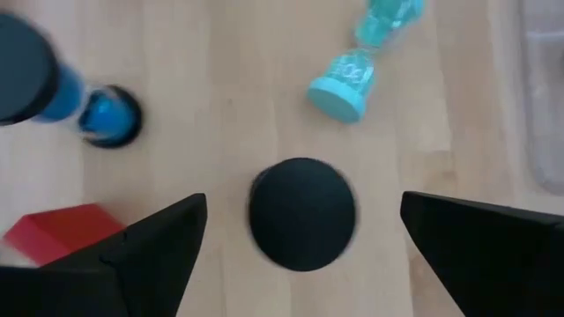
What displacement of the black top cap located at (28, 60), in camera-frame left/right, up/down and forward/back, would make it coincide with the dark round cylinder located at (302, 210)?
10.7cm to the right, 5.9cm down and 0.4cm forward.
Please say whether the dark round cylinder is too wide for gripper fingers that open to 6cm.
No.
